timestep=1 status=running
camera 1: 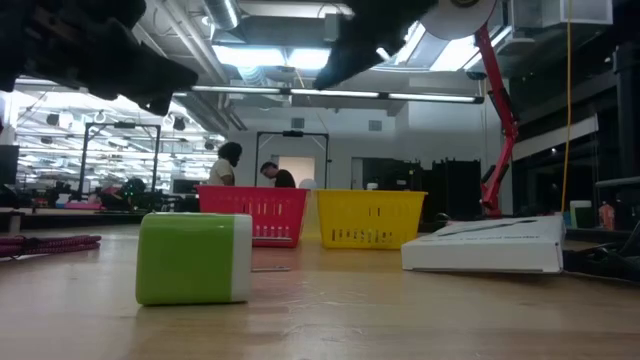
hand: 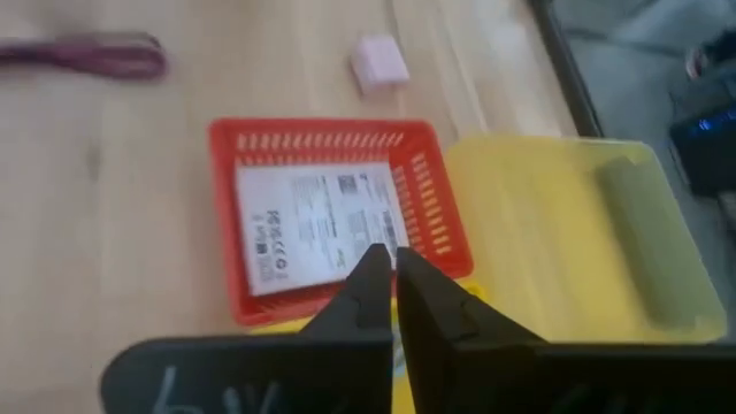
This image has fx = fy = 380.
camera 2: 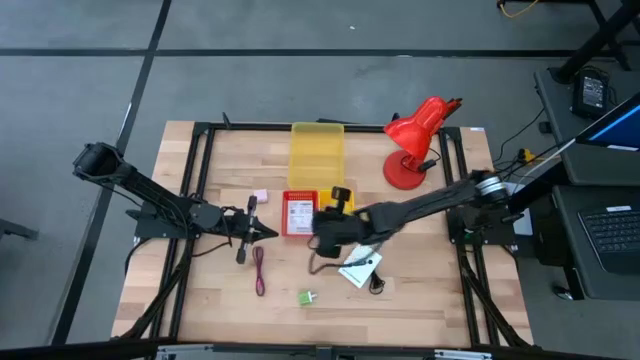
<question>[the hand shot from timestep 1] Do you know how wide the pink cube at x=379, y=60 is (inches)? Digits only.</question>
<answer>1.8</answer>
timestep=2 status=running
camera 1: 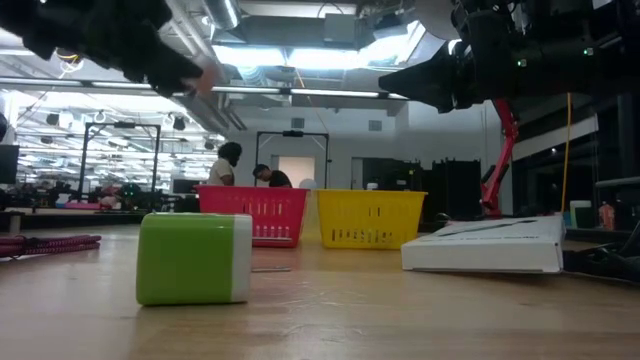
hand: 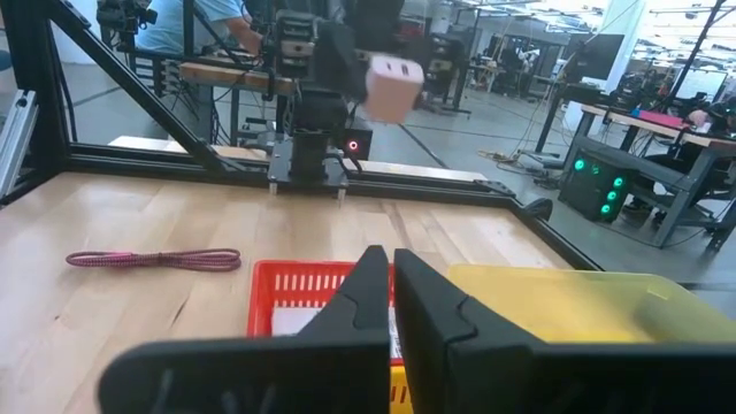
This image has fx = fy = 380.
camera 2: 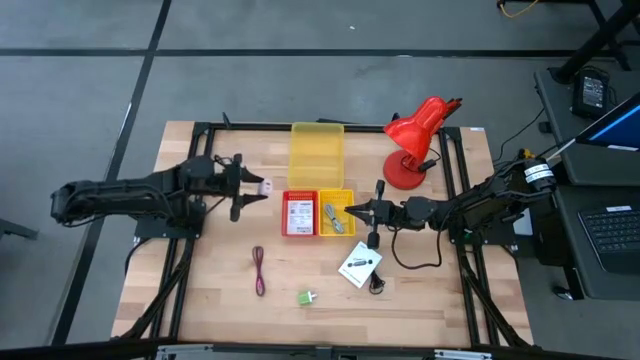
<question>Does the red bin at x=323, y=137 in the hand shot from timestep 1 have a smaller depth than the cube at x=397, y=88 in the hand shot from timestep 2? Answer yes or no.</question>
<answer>Yes.</answer>
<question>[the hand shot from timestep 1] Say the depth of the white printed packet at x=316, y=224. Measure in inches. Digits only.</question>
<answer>10.1</answer>
